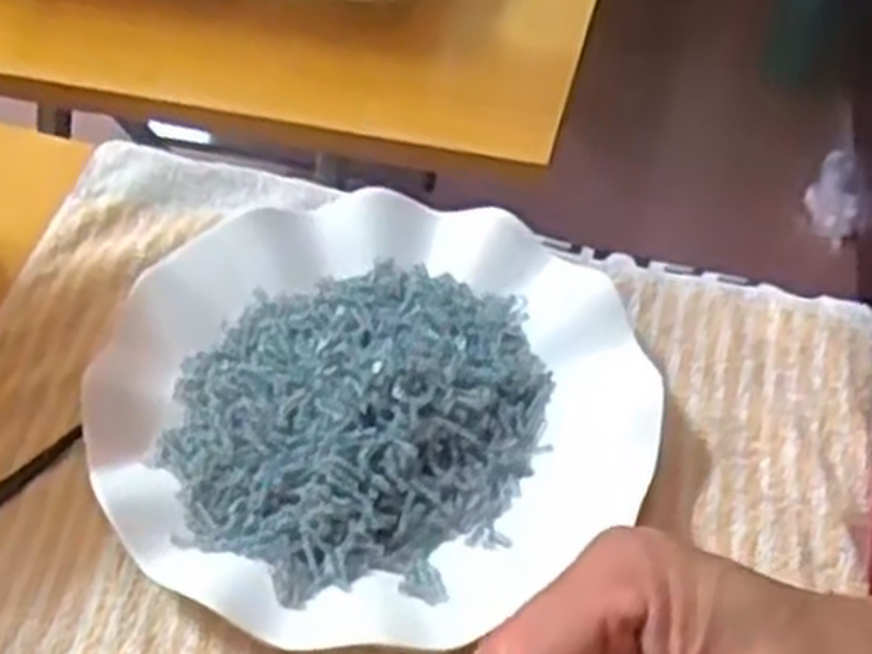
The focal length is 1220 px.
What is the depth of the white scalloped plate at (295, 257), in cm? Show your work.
Edge pixels: (80, 420), (663, 420)
True size: about 19.8 cm
Size in pixels = 663 - 80 = 583 px
Depth = focal length * true size / size in pixels = 1220 * 19.8 / 583 = 41.4 cm
